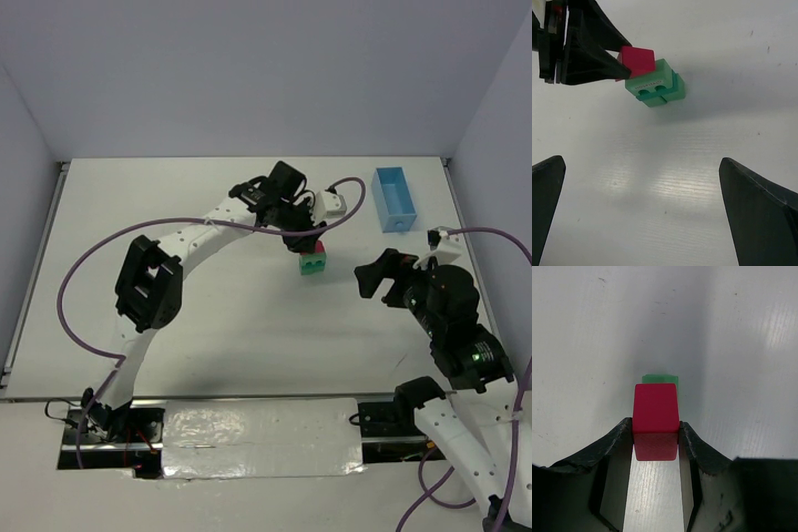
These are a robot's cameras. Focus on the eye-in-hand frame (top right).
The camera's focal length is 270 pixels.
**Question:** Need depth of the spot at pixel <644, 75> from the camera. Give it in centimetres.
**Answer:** The camera is 35.1 centimeters from the spot at pixel <644, 75>.

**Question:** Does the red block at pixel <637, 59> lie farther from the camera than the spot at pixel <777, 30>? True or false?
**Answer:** False

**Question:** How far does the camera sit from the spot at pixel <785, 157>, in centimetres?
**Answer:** The depth is 33.8 centimeters.

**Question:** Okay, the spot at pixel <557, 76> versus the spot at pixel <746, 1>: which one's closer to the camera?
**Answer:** It looks like the spot at pixel <557, 76> is nearer.

